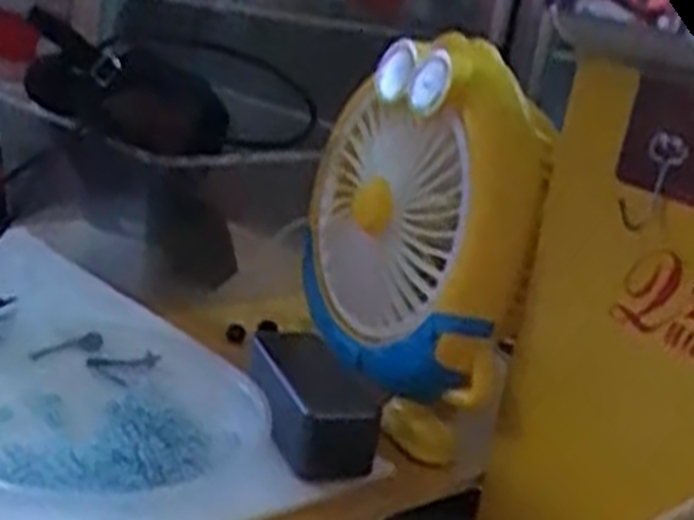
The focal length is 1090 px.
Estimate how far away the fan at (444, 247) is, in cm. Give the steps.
Endpoints: (482, 38), (384, 432)
Actual span ≈ 29.8 cm
Span in pixels = sqrt((482 - 384)^2 + (432 - 38)^2) = 406 px
Depth = focal length * actual span / span in pixels = 1090 * 29.8 / 406 = 80.0 cm
